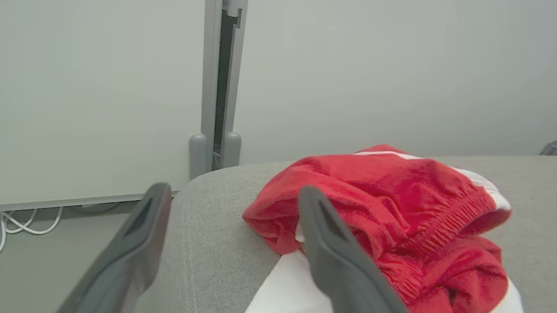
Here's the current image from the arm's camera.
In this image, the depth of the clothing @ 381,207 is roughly 23.4 centimetres.
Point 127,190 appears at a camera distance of 73.7 centimetres.
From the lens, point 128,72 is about 59.4 centimetres away.
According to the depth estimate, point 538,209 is 44.8 centimetres from the camera.
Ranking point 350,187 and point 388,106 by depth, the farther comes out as point 388,106.
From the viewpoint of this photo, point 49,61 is 53.5 centimetres away.
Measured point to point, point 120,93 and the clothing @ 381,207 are 55.4 centimetres apart.
